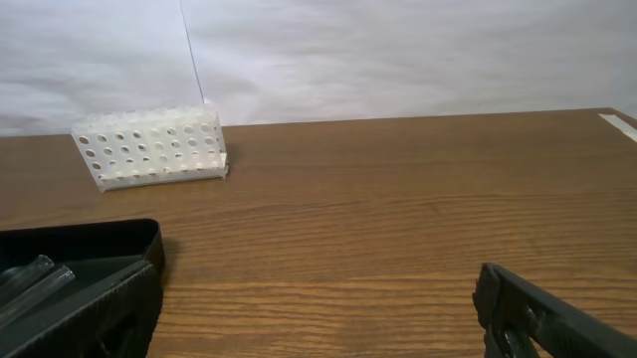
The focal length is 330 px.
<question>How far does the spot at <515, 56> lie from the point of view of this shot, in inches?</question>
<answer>about 22.2 inches</answer>
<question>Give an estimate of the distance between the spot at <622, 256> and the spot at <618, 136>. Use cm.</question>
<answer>about 31.5 centimetres</answer>
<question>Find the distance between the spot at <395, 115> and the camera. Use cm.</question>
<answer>about 62.6 centimetres</answer>
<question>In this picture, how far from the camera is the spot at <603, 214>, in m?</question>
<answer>about 0.370 metres</answer>
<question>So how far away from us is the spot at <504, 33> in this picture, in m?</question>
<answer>about 0.542 metres</answer>
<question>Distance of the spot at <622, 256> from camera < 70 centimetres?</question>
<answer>yes</answer>
